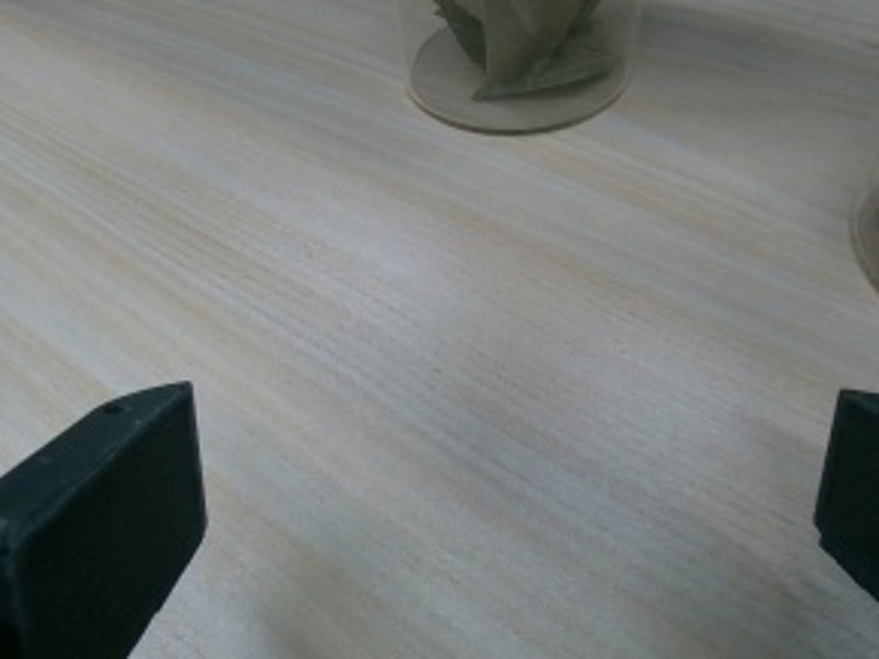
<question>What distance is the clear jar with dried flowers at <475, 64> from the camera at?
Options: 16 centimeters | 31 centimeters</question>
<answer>16 centimeters</answer>
